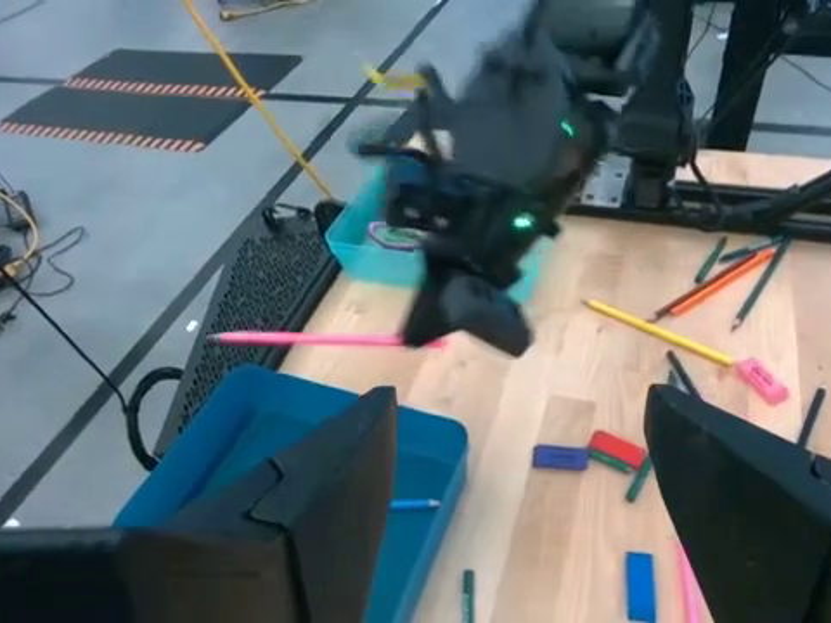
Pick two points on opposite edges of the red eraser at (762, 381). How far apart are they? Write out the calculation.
Real size ≈ 5.3 cm
Opposite edges: (741, 361), (782, 400)
Apparent size = √((782 - 741)² + (400 - 361)²) = 57 px
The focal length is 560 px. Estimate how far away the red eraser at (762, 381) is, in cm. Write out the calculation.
Depth = focal length · real size / apparent size = 560 · 5.3 / 57 = 52.1 cm
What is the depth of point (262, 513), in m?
0.060
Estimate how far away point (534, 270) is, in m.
0.681
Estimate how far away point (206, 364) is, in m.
1.018
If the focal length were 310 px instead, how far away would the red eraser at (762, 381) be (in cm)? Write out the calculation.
Depth = focal length · real size / apparent size = 310 · 5.3 / 57 = 28.8 cm
